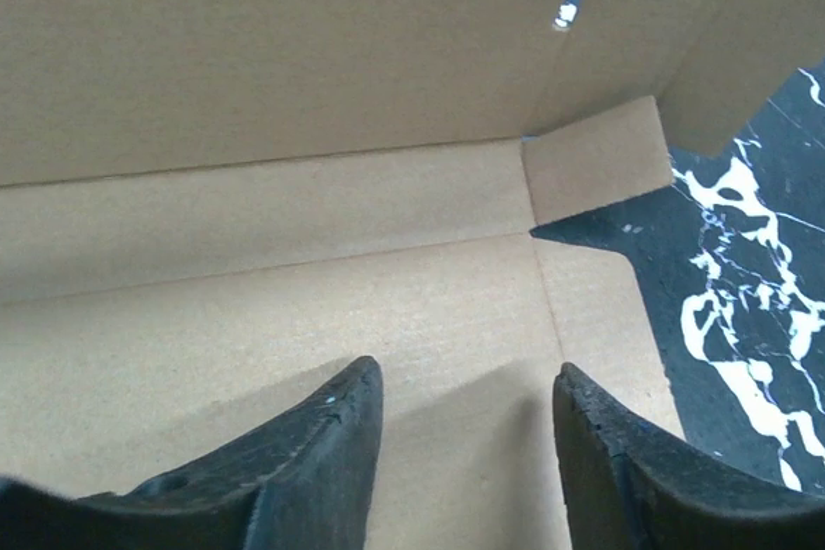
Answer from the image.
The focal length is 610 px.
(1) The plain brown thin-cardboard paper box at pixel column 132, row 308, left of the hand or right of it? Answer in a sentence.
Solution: Relative to the end effector, the plain brown thin-cardboard paper box at pixel column 132, row 308 falls on the left.
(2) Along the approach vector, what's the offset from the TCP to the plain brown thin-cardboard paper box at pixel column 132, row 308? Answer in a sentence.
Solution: The along-axis distance from the fingertips to the plain brown thin-cardboard paper box at pixel column 132, row 308 works out to 0.8 centimetres.
